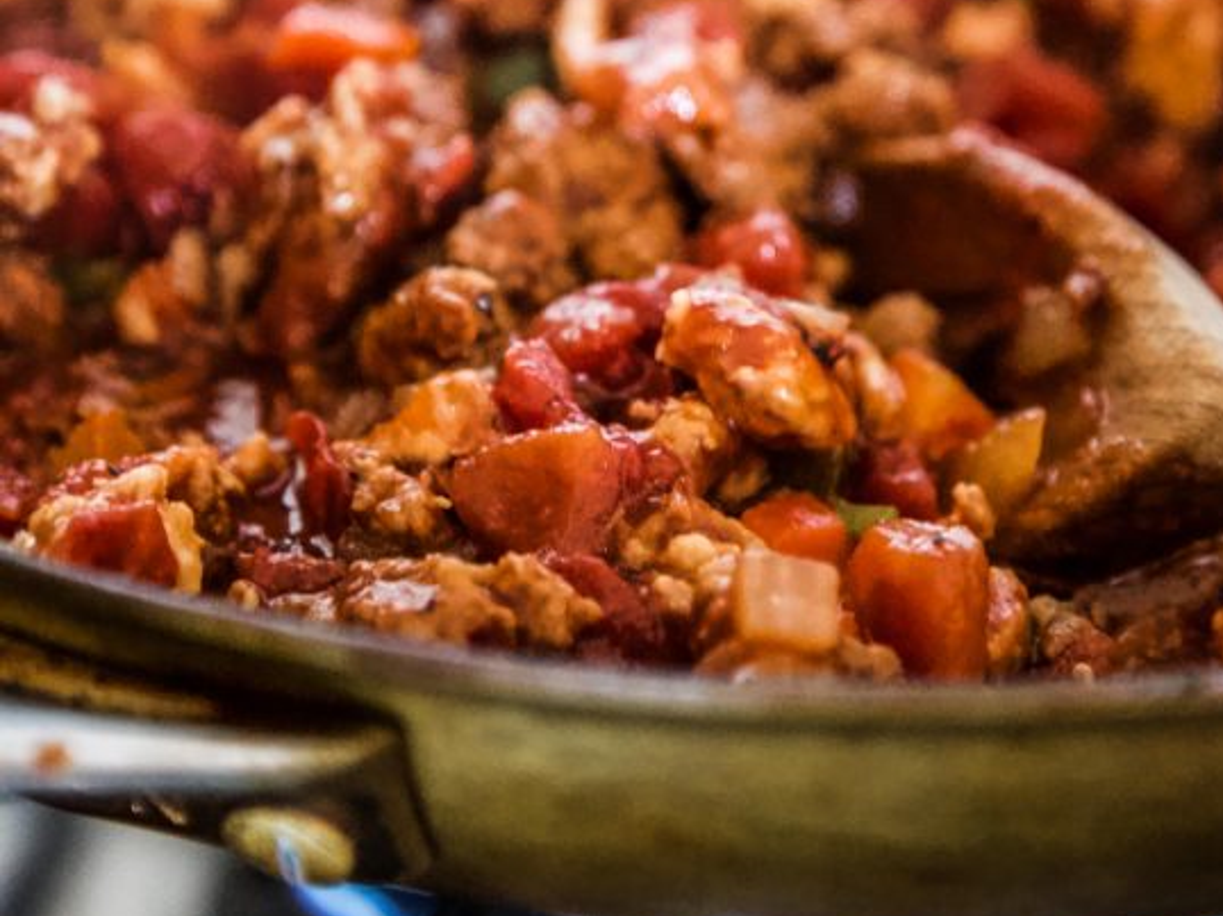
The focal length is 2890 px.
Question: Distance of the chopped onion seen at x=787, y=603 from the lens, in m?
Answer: ~0.262 m

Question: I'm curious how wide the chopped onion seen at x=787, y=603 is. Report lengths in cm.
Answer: ~1.1 cm

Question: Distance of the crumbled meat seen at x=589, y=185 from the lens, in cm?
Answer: ~32.8 cm

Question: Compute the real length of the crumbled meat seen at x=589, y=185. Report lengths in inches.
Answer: ~1.0 in

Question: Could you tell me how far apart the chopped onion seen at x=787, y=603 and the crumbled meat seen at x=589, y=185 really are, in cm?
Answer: ~8.1 cm

